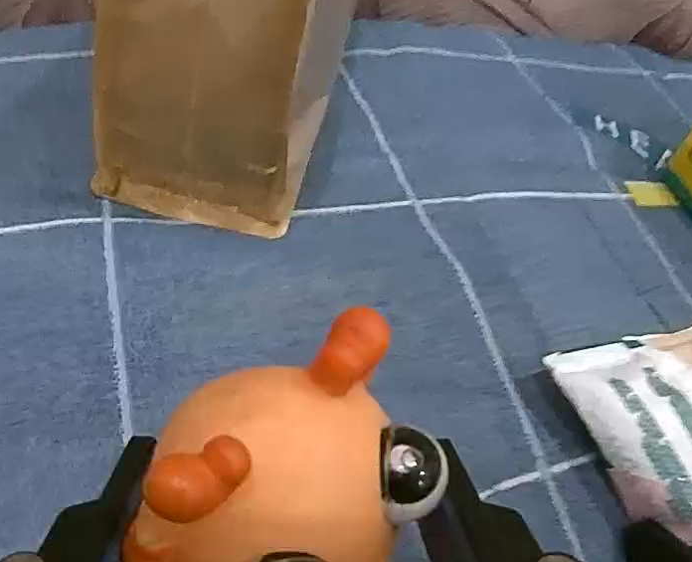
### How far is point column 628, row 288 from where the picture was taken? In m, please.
0.249 m

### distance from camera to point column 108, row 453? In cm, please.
15.7 cm

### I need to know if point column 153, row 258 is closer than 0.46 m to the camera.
Yes

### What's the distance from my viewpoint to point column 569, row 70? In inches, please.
14.7 in

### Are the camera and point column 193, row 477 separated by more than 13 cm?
No

